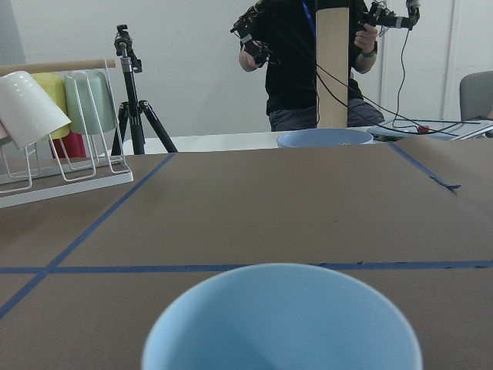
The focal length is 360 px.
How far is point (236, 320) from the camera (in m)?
0.138
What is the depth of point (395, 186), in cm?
44.5
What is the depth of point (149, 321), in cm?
24.0
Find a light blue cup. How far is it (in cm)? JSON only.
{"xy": [286, 316], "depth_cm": 13.6}
